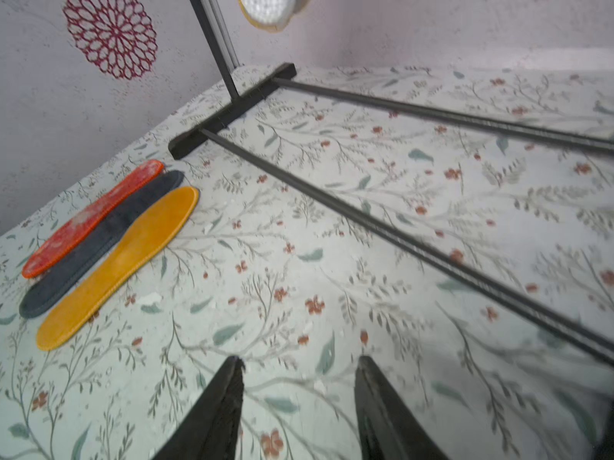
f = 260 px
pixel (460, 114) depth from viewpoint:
33.3 cm
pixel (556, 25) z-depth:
36.5 cm
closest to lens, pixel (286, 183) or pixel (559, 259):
pixel (559, 259)
